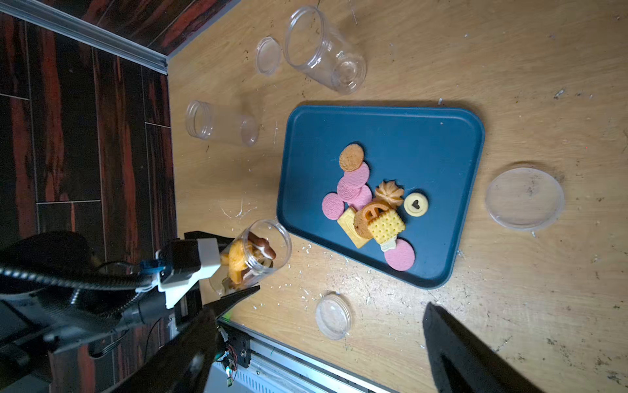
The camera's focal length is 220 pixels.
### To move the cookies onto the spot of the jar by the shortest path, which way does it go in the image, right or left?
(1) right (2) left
2

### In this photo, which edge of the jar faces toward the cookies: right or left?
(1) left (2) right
2

